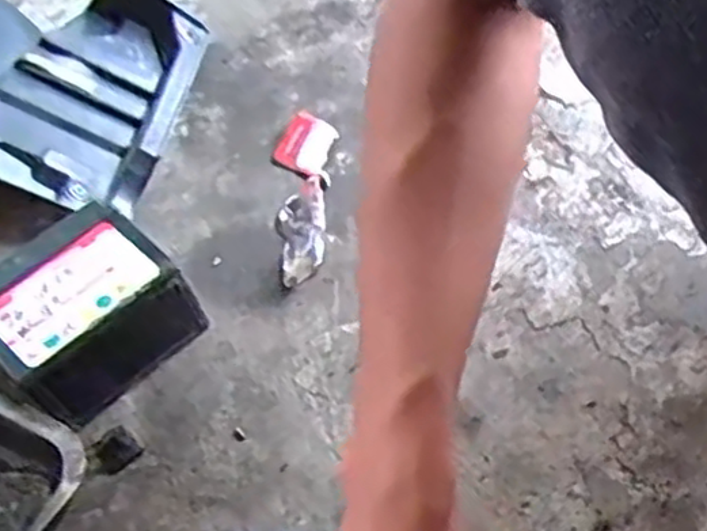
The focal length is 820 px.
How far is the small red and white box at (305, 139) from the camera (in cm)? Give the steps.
Edge pixels: (318, 117), (292, 172)
Actual size ≈ 4.6 cm
Size in pixels = sqrt((318 - 292)^2 + (172 - 117)^2) = 61 px
Depth = focal length * actual size / size in pixels = 820 * 4.6 / 61 = 61.8 cm
